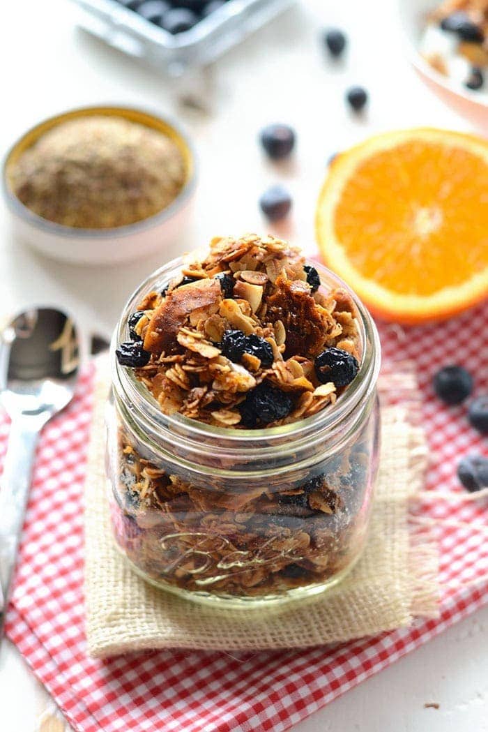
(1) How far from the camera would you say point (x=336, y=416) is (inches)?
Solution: approximately 17.8 inches
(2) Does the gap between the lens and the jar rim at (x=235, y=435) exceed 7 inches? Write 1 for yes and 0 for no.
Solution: 1
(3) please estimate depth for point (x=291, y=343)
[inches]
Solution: approximately 18.2 inches
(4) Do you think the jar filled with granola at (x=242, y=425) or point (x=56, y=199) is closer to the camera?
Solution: the jar filled with granola at (x=242, y=425)
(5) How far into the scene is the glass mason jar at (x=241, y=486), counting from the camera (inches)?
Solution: approximately 18.0 inches
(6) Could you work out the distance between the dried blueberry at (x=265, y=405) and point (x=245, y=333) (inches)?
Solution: approximately 1.0 inches
